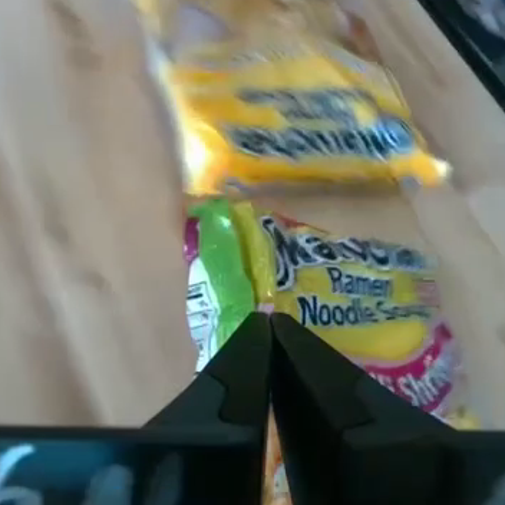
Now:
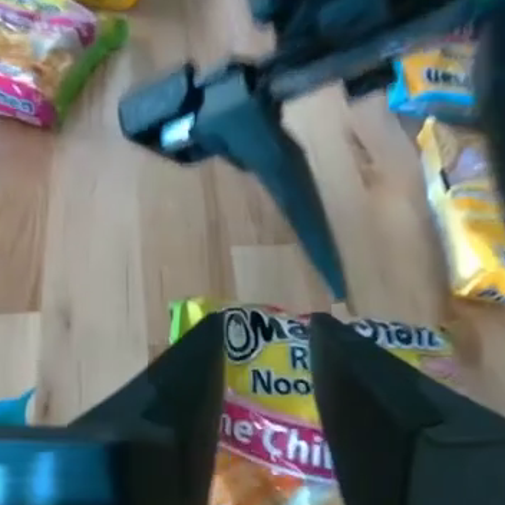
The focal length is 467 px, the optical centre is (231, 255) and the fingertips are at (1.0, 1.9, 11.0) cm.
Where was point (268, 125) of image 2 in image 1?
out of view
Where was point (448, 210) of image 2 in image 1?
[172, 88]
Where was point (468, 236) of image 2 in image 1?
[193, 118]
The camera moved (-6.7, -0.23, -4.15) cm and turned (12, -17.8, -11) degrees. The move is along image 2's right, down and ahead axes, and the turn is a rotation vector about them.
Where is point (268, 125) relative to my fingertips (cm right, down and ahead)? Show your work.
Same point in image 1: out of view, so can't triangulate
Estimated depth ≈ 15.9 cm
Right of the camera = (x − centre x) × depth ÷ focal length = (268 − 231) × 15.9 ÷ 467 = 1.3 cm
Down from the camera = (y − centre y) × depth ÷ focal length = (125 − 255) × 15.9 ÷ 467 = -4.4 cm
From the fingertips = (right, down, depth) − fingertips = (1.3, -4.4, 15.9) − (1.0, 1.9, 11.0) = (0.3, -6.3, 4.9) cm
If I closed now, would that point be between the fingertips? no
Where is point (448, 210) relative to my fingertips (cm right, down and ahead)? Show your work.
Same point in image 1: (172, 88)
Lens distortion: small
Corrected for the turn = (172, 88) rotated by (-12, 17.8, 11) degrees = (340, 196)
Shift in x = 340 − 448 = -108 px
Pixels from centre = 340 − 231 = 109 px
Depth = (focal length × move right − pixels from centre × move ahead) ÷ shift = (467 × (-6.7) − 109 × (-4.15)) ÷ (-108) = (-3128.9 − (-452.35)) ÷ (-108) = -2676.55 ÷ (-108) = 24.8 cm
Right of the camera = (x − centre x) × depth ÷ focal length = (448 − 231) × 24.8 ÷ 467 = 11.5 cm
Down from the camera = (y − centre y) × depth ÷ focal length = (210 − 255) × 24.8 ÷ 467 = -2.4 cm
From the fingertips = (right, down, depth) − fingertips = (11.5, -2.4, 24.8) − (1.0, 1.9, 11.0) = (10.5, -4.3, 13.8) cm
If I closed now, would that point be between the fingertips? no
